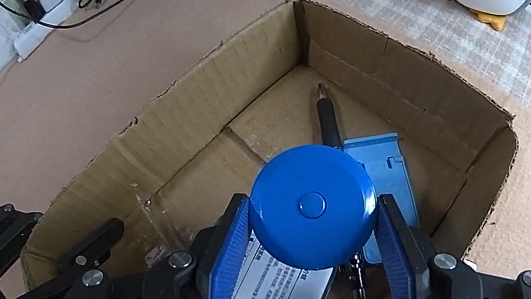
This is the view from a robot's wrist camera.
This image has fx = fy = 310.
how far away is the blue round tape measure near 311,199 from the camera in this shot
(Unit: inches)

4.3in

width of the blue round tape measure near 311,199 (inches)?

1.8in

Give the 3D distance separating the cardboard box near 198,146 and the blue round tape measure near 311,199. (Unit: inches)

4.9in

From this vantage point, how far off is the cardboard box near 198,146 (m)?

0.206m

